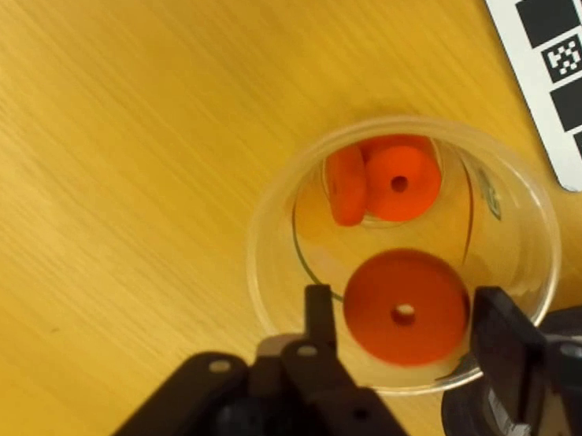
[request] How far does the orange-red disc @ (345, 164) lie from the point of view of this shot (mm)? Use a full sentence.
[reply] The orange-red disc @ (345, 164) lies at roughly 244 mm from the camera.
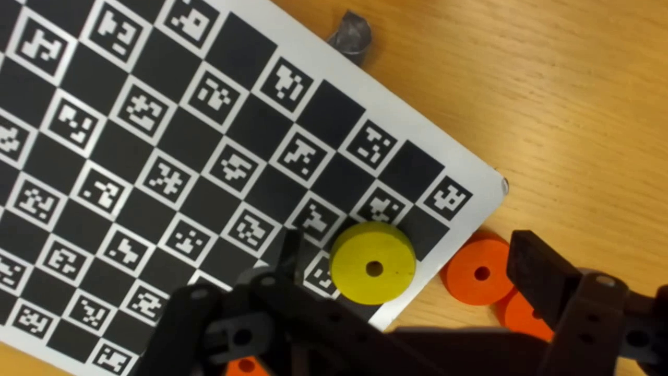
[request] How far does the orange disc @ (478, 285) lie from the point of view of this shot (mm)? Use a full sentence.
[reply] The orange disc @ (478, 285) lies at roughly 183 mm from the camera.
